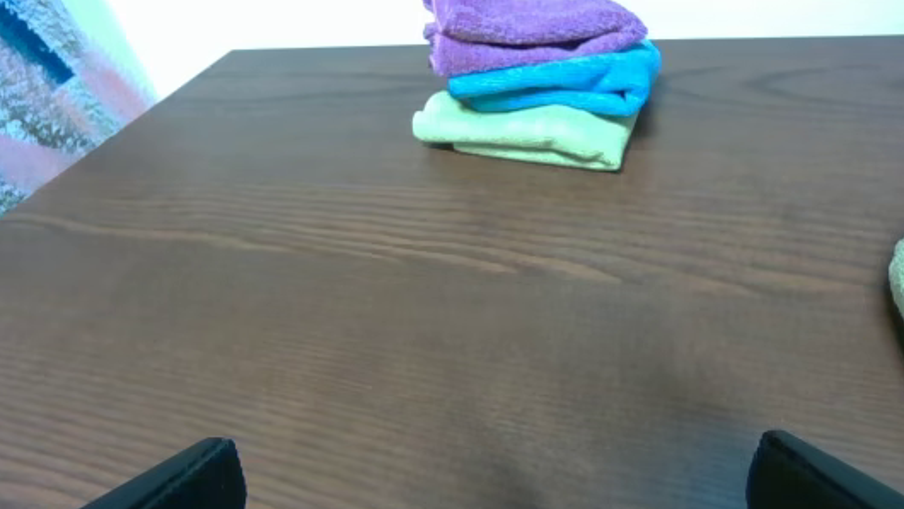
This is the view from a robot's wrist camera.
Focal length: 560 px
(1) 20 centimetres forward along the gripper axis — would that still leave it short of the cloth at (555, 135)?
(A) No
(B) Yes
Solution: B
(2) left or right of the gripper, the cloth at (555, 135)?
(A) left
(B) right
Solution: B
